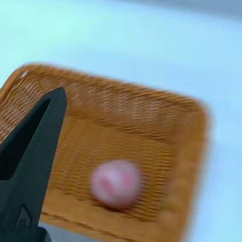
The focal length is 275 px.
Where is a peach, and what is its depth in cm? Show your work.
Pixel: (116, 182)
Opposite edges: (90, 187), (141, 181)
Size in pixels = √((141 − 90)² + (187 − 181)²) = 51 px
True size ≈ 6.5 cm
Distance = focal length × true size / size in pixels = 275 × 6.5 / 51 = 35.0 cm
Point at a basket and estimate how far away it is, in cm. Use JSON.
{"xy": [86, 151], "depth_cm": 40.5}
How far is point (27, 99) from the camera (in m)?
0.406
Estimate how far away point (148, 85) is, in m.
0.466
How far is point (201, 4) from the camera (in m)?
0.521
